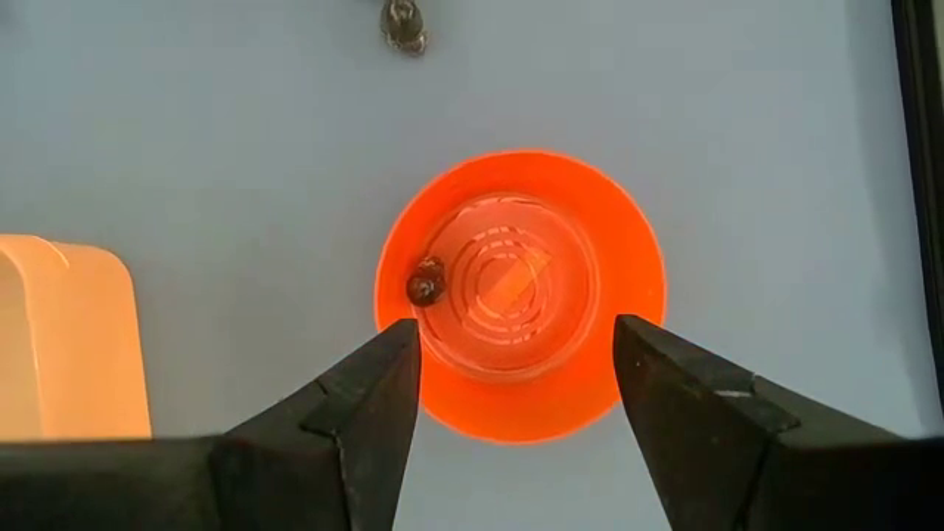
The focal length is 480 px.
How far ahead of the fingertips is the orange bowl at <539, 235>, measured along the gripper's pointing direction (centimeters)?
12.5
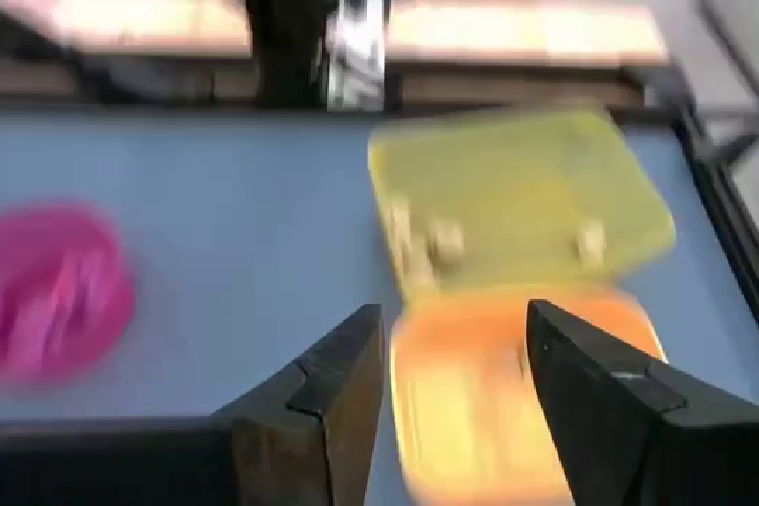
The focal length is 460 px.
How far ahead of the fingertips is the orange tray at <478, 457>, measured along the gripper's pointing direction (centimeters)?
11.7
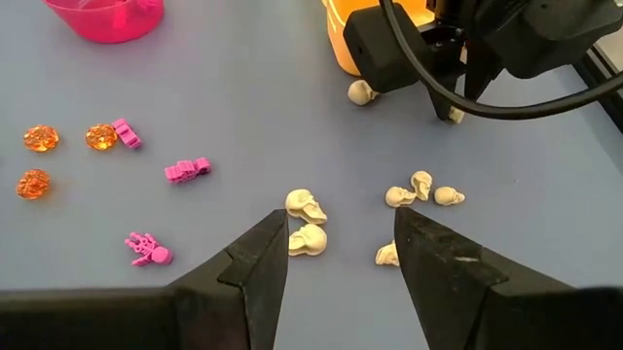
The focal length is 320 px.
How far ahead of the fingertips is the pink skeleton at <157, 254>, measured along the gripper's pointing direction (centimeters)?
9.0
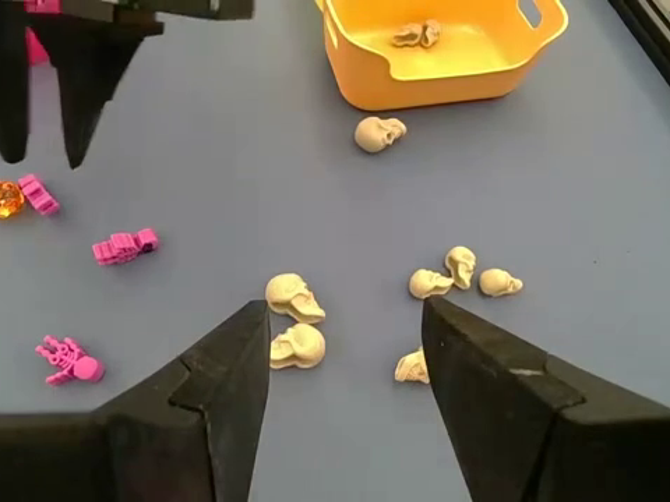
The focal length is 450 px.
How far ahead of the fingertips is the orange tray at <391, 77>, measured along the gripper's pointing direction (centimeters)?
20.9
